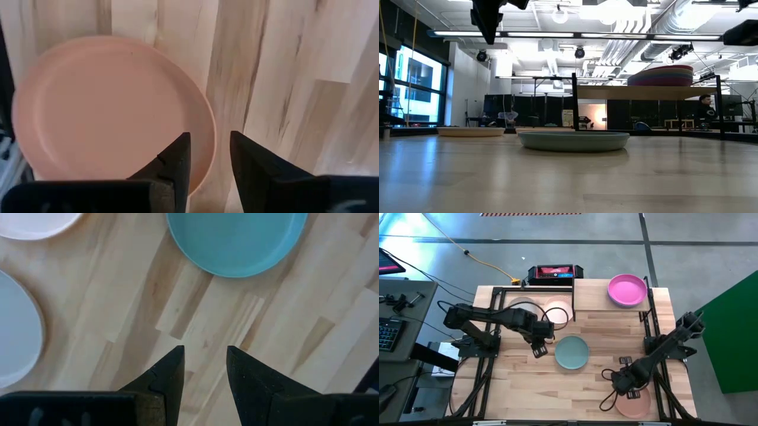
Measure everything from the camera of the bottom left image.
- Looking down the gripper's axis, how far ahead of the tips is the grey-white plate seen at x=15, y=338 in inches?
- 6.1 inches
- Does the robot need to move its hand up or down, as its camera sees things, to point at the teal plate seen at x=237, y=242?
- Up
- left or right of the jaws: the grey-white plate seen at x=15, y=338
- Left
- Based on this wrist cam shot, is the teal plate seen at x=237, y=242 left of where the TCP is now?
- No
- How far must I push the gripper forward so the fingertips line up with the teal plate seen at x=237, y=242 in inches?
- 7.7 inches
